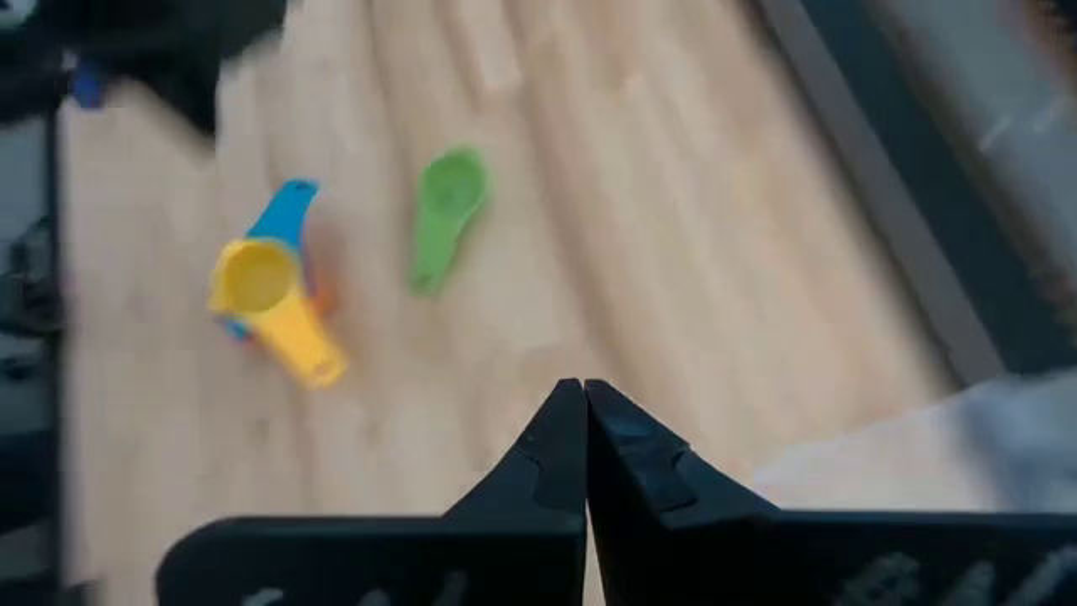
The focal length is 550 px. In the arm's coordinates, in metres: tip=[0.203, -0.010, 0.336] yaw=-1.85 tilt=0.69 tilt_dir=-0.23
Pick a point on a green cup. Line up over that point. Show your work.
Green cup: pixel (446, 199)
Spot straight below the gripper: (565, 473)
Error right in the picture: about -0.104 m
Error up in the picture: about 0.237 m
Picture right, in the arm's axes = (cos(yaw), sin(yaw)) = (cos(-1.85), sin(-1.85)) = (-0.276, -0.961)
Picture up, in the arm's axes = (-sin(yaw), cos(yaw)) = (0.961, -0.276)
Move = error right * picture right + error up * picture up = -0.104 * (-0.276, -0.961) + 0.237 * (0.961, -0.276) = (0.256, 0.035) m
Goal = tip + move = (0.203, -0.010) + (0.256, 0.035) = (0.459, 0.025) m
Length of the move = sqrt(0.256^2 + 0.035^2) = 0.258 m
Lined up before moving (within 0.02 m)? 0.258 >= 0.02, so no
